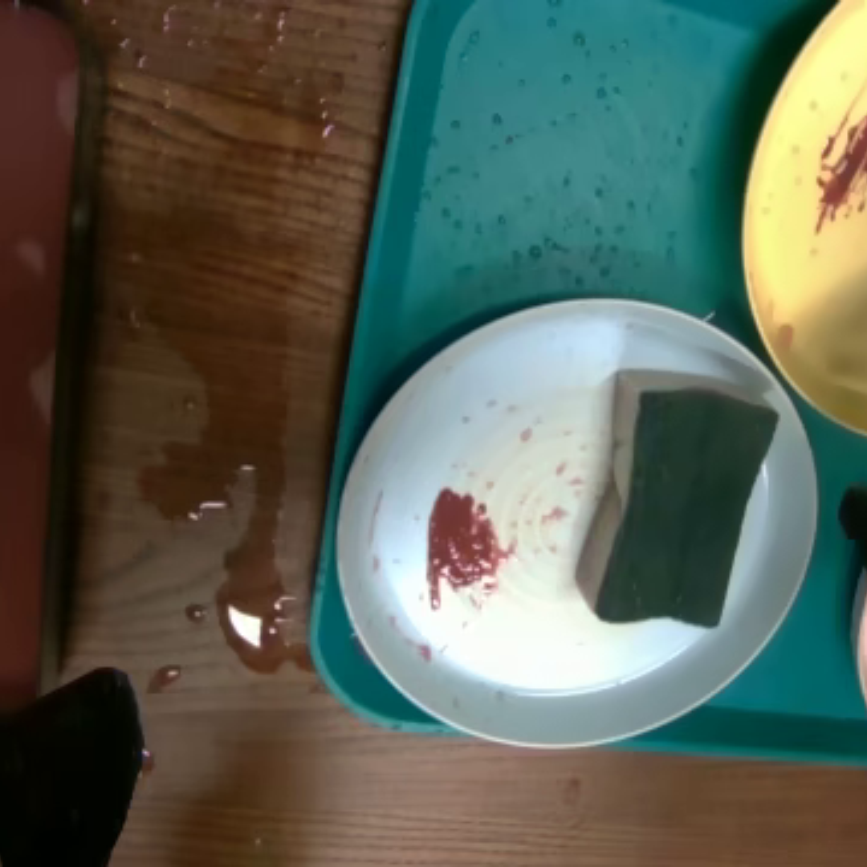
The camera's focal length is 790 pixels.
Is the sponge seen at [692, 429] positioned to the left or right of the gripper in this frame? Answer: right
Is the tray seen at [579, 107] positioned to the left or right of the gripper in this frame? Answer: right
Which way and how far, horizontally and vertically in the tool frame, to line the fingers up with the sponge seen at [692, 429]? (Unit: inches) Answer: right by 2.4, down by 1.9
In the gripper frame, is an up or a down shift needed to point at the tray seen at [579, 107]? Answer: up
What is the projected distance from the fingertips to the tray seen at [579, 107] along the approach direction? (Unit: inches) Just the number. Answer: 8.6
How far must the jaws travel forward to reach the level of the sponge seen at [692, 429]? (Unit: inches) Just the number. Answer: 7.0
